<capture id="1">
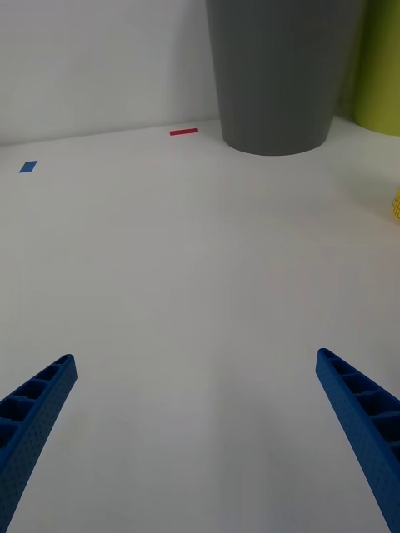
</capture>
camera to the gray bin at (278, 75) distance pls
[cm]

37.1

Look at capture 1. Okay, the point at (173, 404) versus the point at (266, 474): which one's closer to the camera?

point at (266, 474)

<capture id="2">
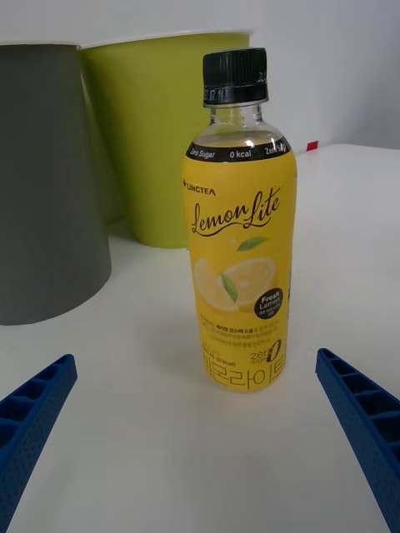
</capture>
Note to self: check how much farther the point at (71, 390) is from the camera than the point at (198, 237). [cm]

6.8

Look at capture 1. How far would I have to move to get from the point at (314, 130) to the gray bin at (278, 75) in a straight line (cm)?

9.2

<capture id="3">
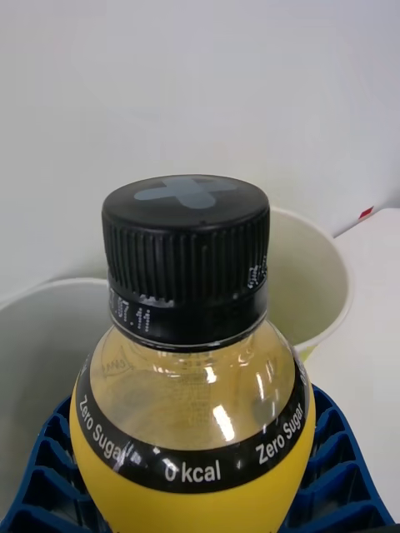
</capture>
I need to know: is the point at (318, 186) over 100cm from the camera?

No

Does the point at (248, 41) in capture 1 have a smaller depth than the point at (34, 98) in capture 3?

No

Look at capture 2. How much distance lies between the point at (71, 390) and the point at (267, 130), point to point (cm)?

22.4

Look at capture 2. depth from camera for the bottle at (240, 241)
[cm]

16.8

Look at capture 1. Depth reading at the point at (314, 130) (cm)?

42.9

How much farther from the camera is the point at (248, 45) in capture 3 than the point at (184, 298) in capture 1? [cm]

5.5

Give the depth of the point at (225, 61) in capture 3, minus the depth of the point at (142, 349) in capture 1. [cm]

8.4

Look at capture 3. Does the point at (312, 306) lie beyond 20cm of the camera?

Yes

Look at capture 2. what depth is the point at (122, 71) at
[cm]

31.0

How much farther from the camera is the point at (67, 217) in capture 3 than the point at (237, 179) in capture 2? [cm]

15.5

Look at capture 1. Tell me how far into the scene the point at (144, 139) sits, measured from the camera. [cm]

52.5

